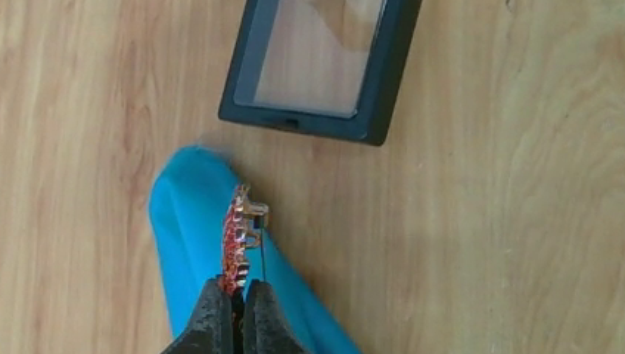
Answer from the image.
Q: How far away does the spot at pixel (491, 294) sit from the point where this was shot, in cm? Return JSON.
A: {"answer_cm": 16.7}
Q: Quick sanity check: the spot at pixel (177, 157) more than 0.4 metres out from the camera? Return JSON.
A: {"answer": false}
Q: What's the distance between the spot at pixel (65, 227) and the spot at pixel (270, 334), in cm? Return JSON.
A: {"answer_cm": 23.6}
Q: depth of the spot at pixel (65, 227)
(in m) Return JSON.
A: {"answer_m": 0.310}
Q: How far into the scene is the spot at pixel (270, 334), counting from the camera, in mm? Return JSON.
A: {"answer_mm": 106}
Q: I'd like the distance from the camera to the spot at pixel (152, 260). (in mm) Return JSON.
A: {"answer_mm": 259}
